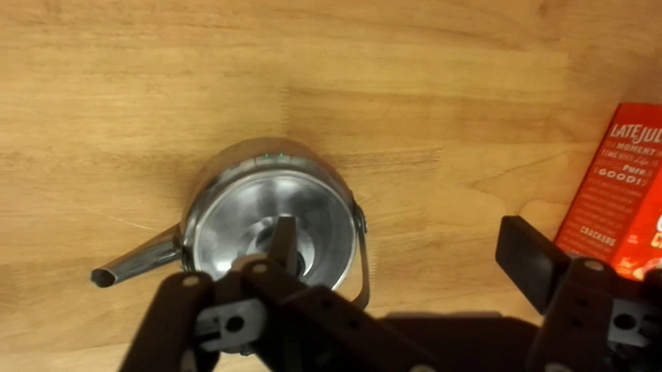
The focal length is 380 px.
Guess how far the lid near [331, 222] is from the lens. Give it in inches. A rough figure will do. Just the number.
8

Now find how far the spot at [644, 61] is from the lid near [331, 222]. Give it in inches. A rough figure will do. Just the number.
13

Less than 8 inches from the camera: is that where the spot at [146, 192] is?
no

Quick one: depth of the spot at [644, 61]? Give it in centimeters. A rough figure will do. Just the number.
34

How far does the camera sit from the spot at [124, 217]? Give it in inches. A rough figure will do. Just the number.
11

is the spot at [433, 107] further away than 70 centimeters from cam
no

